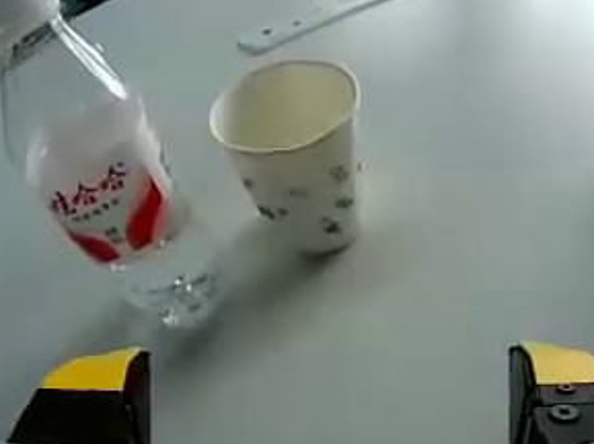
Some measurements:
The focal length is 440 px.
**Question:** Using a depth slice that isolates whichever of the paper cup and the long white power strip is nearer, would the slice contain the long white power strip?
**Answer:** no

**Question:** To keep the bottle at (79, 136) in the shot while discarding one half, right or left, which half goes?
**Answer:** right

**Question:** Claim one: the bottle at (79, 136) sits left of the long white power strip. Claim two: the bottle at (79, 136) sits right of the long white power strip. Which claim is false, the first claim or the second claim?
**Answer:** the second claim

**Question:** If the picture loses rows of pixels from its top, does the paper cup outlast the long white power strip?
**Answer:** yes

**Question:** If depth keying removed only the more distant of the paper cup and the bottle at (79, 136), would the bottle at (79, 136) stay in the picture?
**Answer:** yes

